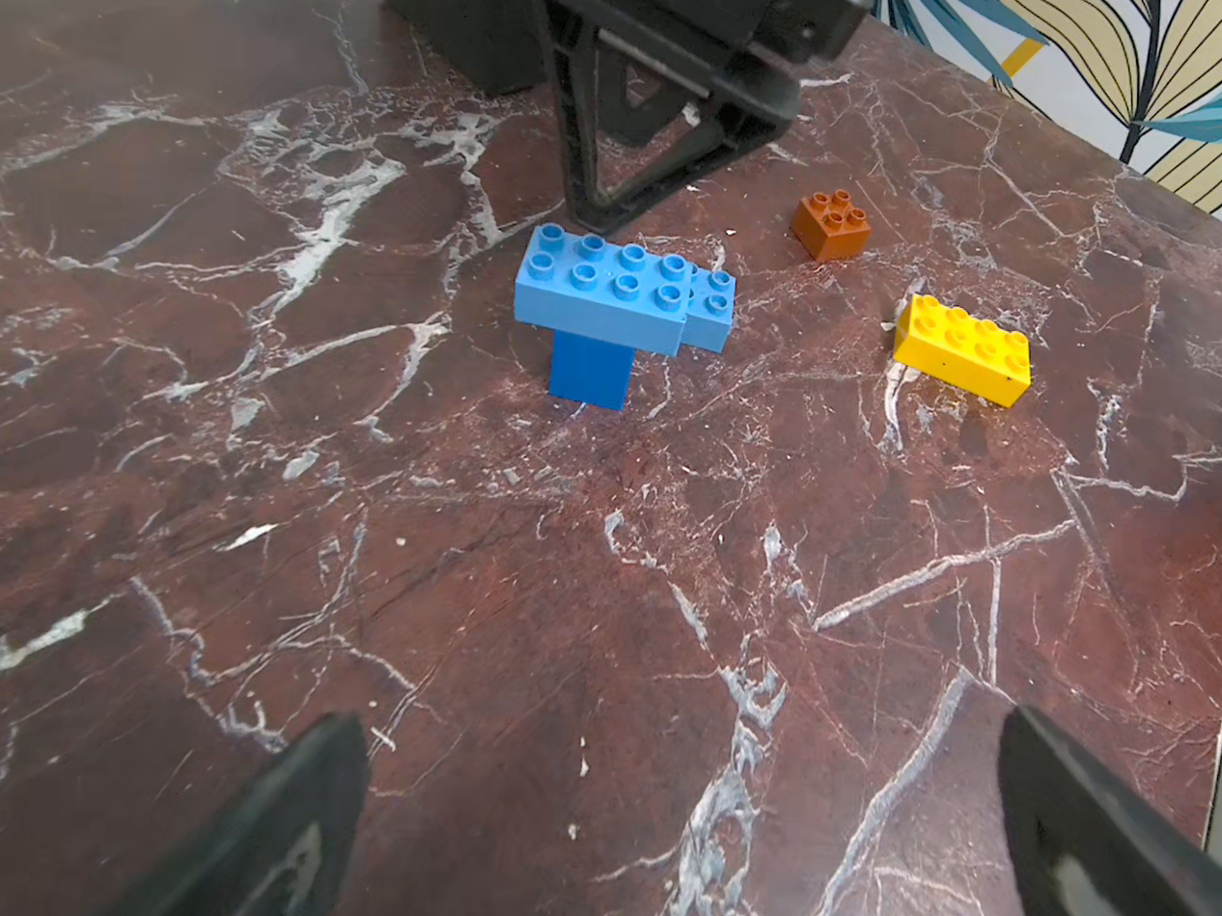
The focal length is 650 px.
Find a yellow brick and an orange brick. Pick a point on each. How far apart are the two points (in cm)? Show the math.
Yellow brick: at (964, 347), depth ≈ 32.8 cm
Orange brick: at (829, 227), depth ≈ 36.7 cm
Difference across the image ≈ 8.7 cm
Depth difference = 36.7 − 32.8 = 3.9 cm
Total distance = √(difference across the image² + depth difference²) = √(8.7² + 3.9²) = 9.5 cm
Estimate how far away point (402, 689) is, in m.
0.200
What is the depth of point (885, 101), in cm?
52.6
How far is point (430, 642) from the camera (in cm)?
21.0
